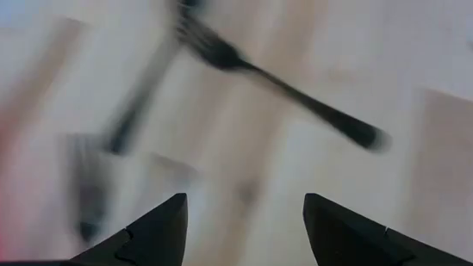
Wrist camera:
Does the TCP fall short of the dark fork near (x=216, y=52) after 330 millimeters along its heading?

No.

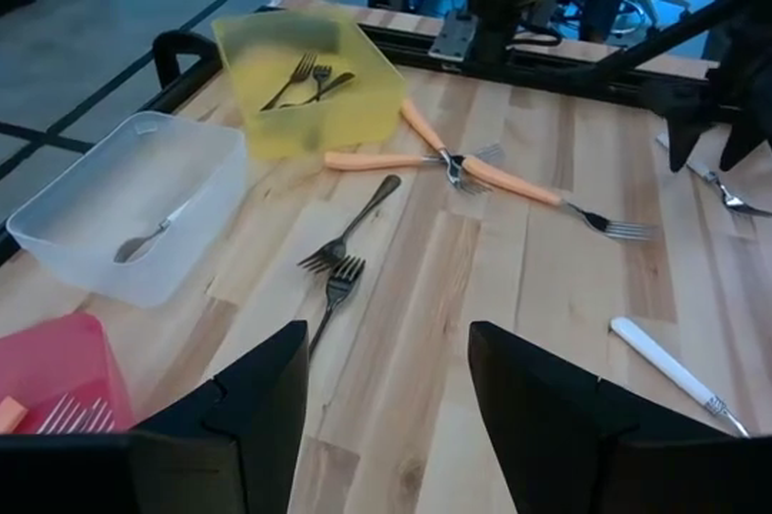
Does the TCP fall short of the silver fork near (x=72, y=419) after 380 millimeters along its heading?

No.

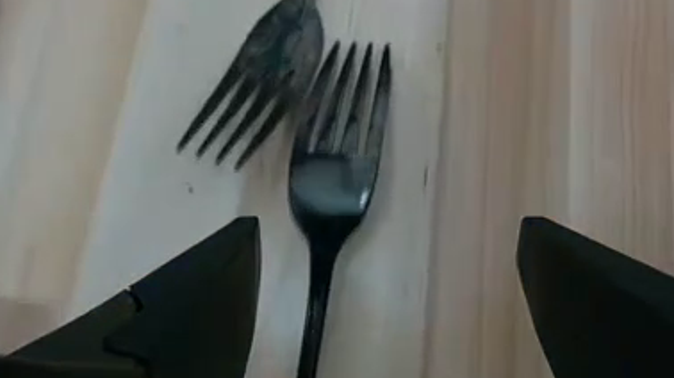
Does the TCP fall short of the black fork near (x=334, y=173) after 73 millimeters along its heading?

No.

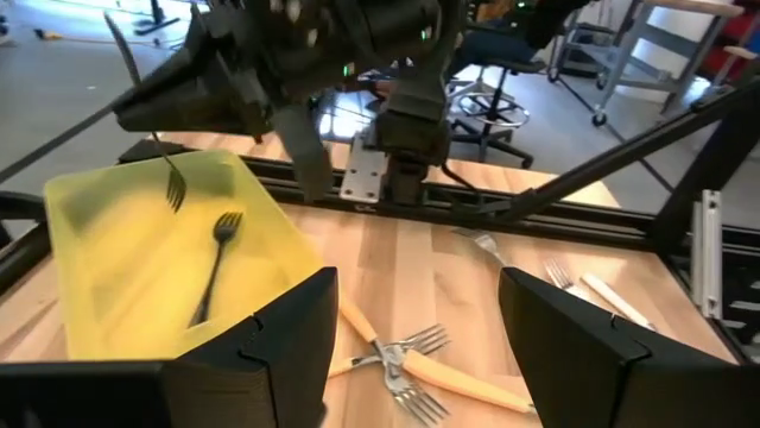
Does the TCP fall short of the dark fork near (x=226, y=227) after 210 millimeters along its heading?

Yes.

